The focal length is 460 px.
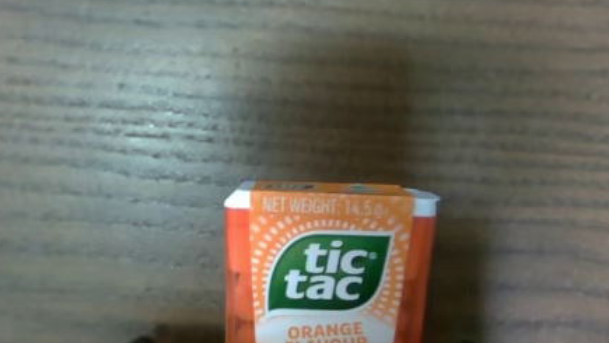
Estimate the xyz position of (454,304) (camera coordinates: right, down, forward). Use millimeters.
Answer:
(32, 28, 95)

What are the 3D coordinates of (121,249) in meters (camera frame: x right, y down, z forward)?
(-0.038, 0.016, 0.091)

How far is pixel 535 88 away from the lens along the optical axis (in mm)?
94

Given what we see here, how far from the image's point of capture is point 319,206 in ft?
0.227

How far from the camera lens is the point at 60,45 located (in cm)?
8.8

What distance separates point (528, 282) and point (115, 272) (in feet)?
0.286

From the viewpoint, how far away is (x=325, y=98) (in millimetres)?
91

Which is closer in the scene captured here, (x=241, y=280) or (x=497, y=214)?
(x=241, y=280)

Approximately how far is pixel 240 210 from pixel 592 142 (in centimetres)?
7.5

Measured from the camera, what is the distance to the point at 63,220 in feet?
0.296

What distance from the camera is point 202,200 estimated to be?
0.300 feet

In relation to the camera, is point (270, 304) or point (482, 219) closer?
point (270, 304)

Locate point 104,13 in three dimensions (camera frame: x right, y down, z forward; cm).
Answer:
(-3.8, -3.0, 8.8)

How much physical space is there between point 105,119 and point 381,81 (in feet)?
0.181

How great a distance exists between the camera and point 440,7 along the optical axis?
0.300 ft

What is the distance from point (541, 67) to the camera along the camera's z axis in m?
0.093

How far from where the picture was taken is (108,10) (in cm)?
8.8

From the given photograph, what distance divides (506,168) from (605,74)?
1.08 inches

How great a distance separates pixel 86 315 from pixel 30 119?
4.1cm

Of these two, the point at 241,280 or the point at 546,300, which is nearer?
the point at 241,280
